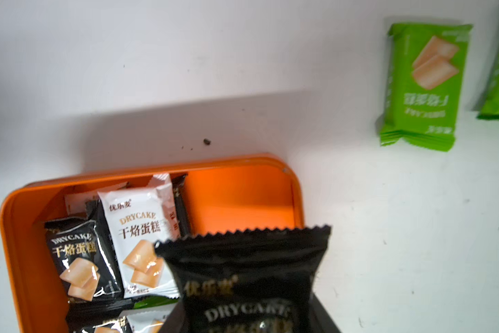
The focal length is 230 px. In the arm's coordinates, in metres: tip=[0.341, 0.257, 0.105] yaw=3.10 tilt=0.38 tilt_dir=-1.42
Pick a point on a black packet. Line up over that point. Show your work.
Black packet: at (247, 285)
Where the gripper would land: (246, 300)
Error right in the picture: about 0.002 m
Error up in the picture: about 0.022 m
Picture right, in the arm's axes = (cos(yaw), sin(yaw)) = (cos(3.10), sin(3.10)) = (-0.999, 0.042)
Picture up, in the arm's axes = (-sin(yaw), cos(yaw)) = (-0.042, -0.999)
Move = error right * picture right + error up * picture up = 0.002 * (-0.999, 0.042) + 0.022 * (-0.042, -0.999) = (-0.003, -0.022) m
Target = tip + move = (0.341, 0.257) + (-0.003, -0.022) = (0.338, 0.235) m
Length of the move = sqrt((-0.003)^2 + (-0.022)^2) = 0.022 m
Lined up before moving (within 0.02 m)? 0.022 >= 0.02, so no
